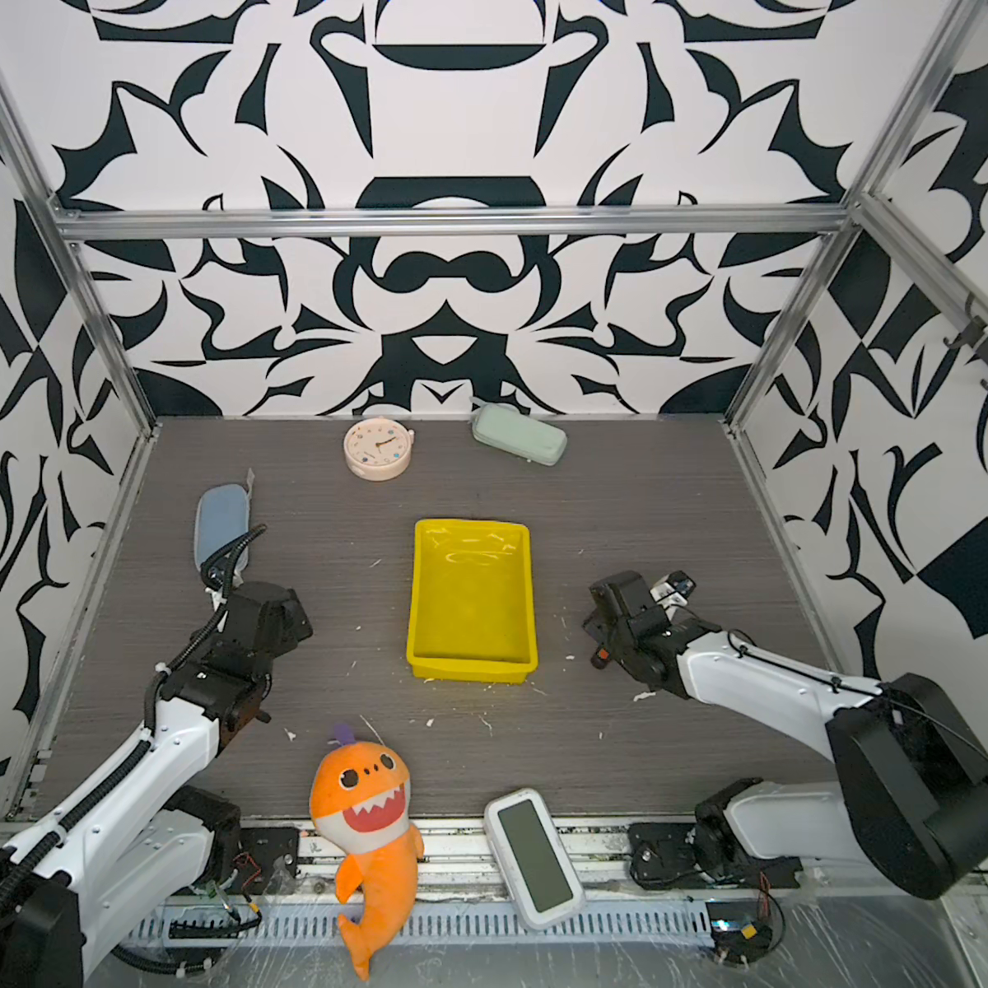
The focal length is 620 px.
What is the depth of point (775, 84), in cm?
82.8
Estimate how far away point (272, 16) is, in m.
0.762
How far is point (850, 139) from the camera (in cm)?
88.9
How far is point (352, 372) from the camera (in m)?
1.199
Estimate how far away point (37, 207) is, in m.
0.922
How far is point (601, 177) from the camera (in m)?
0.924
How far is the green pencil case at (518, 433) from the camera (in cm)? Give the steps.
Actual size ≈ 19.8 cm
Edge pixels: (471, 414), (566, 452)
Apparent size = √((566 − 471)² + (452 − 414)²) = 102 px
Depth = focal length × actual size ÷ apparent size = 620 × 19.8 ÷ 102 = 120.4 cm
